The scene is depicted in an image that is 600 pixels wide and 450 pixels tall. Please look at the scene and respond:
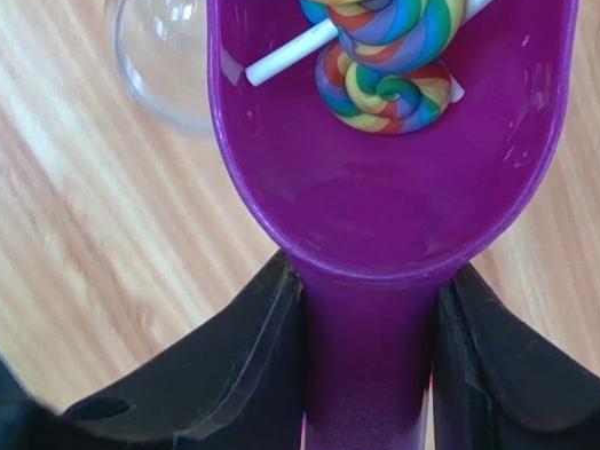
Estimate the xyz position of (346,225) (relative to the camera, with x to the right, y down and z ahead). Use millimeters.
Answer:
(8, 0, 117)

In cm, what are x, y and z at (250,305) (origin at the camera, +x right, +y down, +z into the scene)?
(-0.7, 1.2, 11.1)

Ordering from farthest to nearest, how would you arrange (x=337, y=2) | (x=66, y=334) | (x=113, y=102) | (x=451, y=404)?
(x=66, y=334)
(x=113, y=102)
(x=337, y=2)
(x=451, y=404)

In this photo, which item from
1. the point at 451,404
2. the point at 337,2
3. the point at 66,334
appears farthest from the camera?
the point at 66,334

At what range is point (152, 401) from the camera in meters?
0.076

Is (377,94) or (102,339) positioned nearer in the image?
(377,94)

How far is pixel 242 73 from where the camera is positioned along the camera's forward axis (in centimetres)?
11.8

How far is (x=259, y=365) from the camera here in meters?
0.088

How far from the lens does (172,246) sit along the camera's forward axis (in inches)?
15.41

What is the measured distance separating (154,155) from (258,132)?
26.1 centimetres

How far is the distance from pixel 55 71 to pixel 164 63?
1.94 inches

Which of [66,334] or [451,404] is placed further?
[66,334]

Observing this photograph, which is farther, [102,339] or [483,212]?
[102,339]

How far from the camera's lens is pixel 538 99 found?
11.1 centimetres

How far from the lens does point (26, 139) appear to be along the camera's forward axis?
1.179 ft

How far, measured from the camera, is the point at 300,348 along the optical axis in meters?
0.120

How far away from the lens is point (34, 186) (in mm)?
369

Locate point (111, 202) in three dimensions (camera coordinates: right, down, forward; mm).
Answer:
(-93, -12, 378)

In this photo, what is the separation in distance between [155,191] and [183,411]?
0.314 metres

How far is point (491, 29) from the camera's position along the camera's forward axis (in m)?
0.115

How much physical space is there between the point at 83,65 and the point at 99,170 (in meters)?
0.052

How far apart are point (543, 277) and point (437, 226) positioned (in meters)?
0.342
